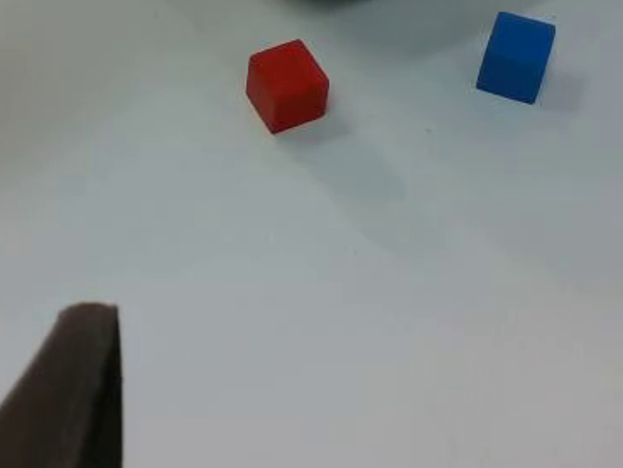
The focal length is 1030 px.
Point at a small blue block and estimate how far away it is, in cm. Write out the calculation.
Pixel: (522, 41)
Opposite edges: (505, 95), (527, 19)
Span in pixels = √((527 - 505)² + (95 - 19)²) = 79 px
Physical span ≈ 3.8 cm
Depth = focal length × physical span / span in pixels = 1030 × 3.8 / 79 = 49.5 cm
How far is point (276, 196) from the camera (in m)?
0.47
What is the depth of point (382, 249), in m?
0.45
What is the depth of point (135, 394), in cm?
40.7
